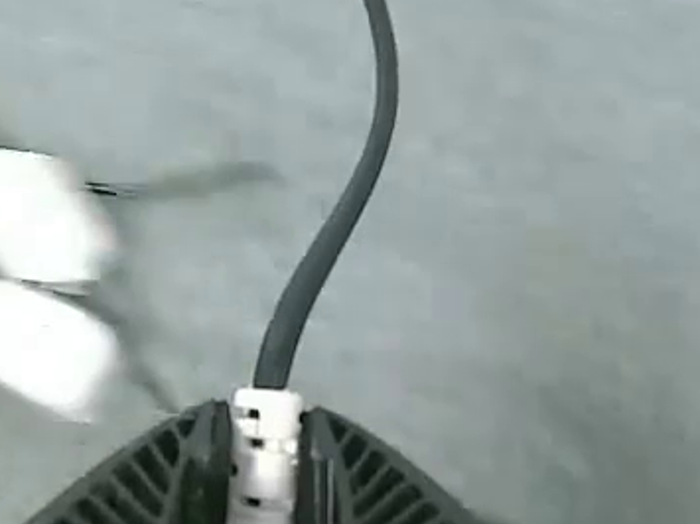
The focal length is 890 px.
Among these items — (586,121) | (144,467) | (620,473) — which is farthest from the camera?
(586,121)

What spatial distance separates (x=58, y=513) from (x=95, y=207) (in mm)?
237

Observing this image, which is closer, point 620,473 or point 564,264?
point 620,473

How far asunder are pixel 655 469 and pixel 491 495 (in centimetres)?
5.5

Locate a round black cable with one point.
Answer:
(371, 154)

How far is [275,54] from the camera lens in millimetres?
355

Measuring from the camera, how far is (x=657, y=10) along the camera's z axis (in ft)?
1.225

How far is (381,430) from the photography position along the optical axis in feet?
0.954

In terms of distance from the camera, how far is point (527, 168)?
337mm

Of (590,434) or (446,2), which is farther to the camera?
(446,2)

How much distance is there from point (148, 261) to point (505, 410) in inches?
5.28

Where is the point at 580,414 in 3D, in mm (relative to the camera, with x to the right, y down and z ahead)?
(77, 51, 296)

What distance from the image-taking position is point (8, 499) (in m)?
0.276

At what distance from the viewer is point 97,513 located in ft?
0.331

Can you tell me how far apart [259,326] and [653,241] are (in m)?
0.146

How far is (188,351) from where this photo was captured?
299 mm

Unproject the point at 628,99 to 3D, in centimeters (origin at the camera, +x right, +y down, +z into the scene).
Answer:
(10.9, -6.3, 35.4)

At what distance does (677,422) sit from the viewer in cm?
29.7
